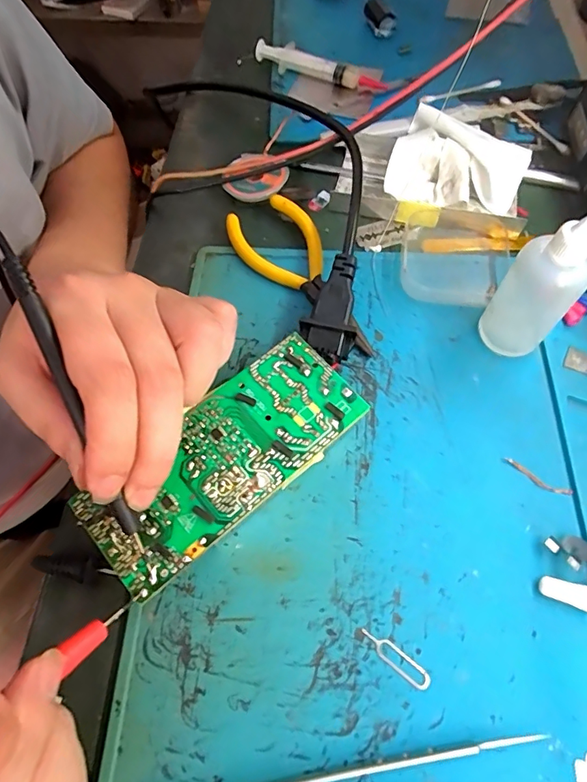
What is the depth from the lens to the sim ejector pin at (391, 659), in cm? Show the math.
Edges: (361, 629), (429, 687)
Actual span parallel to the image plane ≈ 3.8 cm
Span in pixels = √((429 - 361)² + (687 - 629)²) = 89 px
Focal length ≈ 460 px
Distance = focal length × actual span / span in pixels = 460 × 3.8 / 89 = 19.6 cm
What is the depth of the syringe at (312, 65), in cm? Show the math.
Edges: (255, 51), (385, 87)
Actual span parallel to the image plane ≈ 11.0 cm
Span in pixels = √((385 - 255)² + (87 - 51)²) = 135 px
Distance = focal length × actual span / span in pixels = 460 × 11.0 / 135 = 37.5 cm
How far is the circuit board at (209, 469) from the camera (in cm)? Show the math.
Edges: (102, 555), (339, 375)
Actual span parallel to the image plane ≈ 14.4 cm
Span in pixels = √((339 - 102)² + (555 - 375)²) = 298 px
Distance = focal length × actual span / span in pixels = 460 × 14.4 / 298 = 22.2 cm
